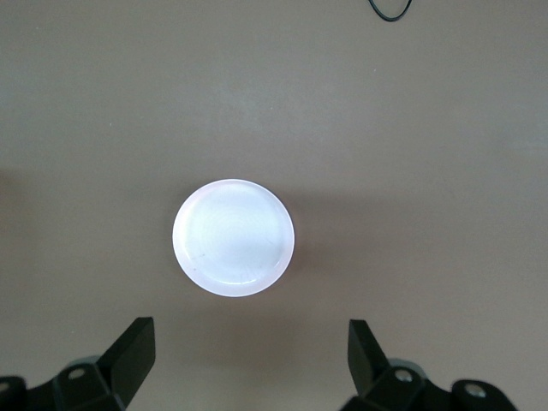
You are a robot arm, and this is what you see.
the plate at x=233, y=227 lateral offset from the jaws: 5.2 centimetres to the left
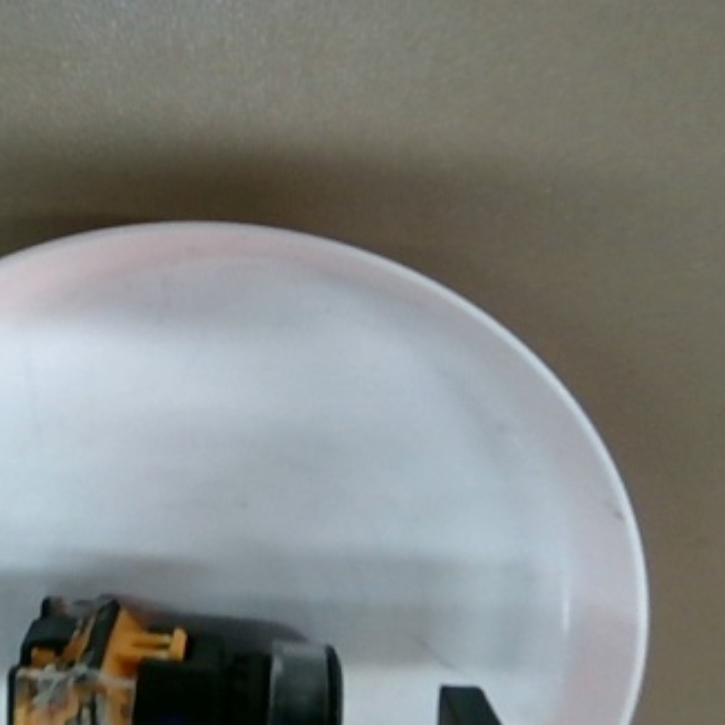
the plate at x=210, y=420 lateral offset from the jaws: 0.3 centimetres to the right
